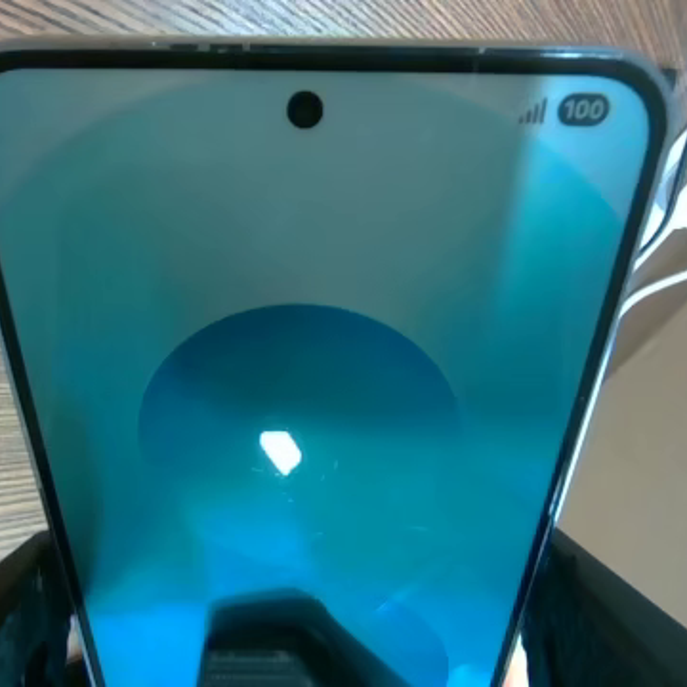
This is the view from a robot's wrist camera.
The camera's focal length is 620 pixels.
For alignment with the phone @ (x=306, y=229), how much vertical motion in the tool frame does the gripper need? Round it. Answer: The phone is 5 cm up.
How far off is the phone from whoever took this picture? Round it. Answer: The camera is 7 cm from the phone.
